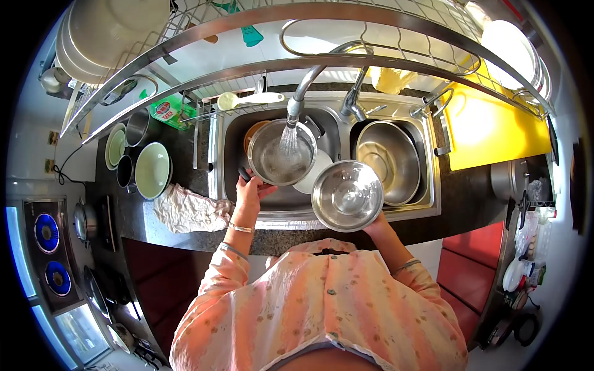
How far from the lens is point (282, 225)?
590mm

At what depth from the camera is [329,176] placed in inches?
19.59

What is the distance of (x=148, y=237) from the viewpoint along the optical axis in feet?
2.15

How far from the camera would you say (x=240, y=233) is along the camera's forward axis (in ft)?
1.32

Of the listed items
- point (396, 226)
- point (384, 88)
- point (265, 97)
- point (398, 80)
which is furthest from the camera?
point (396, 226)

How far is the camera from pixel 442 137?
0.55m

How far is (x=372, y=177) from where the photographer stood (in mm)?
463

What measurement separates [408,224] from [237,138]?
69.6 centimetres

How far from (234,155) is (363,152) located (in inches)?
19.34

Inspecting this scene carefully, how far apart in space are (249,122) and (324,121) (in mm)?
299

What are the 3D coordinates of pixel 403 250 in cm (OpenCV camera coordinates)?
(25.7, 15.6, 39.1)

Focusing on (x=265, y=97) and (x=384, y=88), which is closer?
(x=265, y=97)

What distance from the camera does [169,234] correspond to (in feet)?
2.02

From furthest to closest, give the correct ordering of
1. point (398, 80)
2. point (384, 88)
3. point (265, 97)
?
point (384, 88) → point (398, 80) → point (265, 97)

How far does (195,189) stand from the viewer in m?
0.61

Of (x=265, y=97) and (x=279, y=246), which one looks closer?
(x=265, y=97)

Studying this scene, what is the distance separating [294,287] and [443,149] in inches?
27.07

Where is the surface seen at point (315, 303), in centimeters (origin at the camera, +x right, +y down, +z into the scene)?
(2.5, 16.5, 22.9)

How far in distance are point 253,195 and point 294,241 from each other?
23.2 centimetres

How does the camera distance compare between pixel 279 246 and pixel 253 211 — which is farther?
pixel 279 246

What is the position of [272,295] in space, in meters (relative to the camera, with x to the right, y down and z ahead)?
(-0.038, 0.164, 0.250)

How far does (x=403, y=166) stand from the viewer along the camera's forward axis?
2.181ft

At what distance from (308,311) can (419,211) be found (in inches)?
21.71
